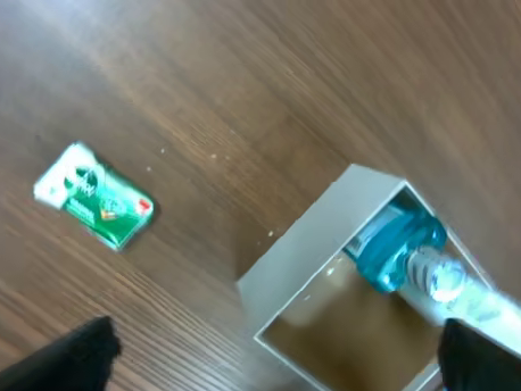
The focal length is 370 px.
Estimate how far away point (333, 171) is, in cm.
40.2
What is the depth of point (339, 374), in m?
0.458
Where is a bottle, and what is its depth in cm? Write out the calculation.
Position in the image: (400, 231)
Edges: (362, 275), (428, 213)
Span in the image = sqrt((428 - 362)**2 + (275 - 213)**2) = 91 px
Actual span ~ 7.6 cm
Depth = focal length * actual span / span in the image = 370 * 7.6 / 91 = 30.9 cm
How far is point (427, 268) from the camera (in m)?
0.259
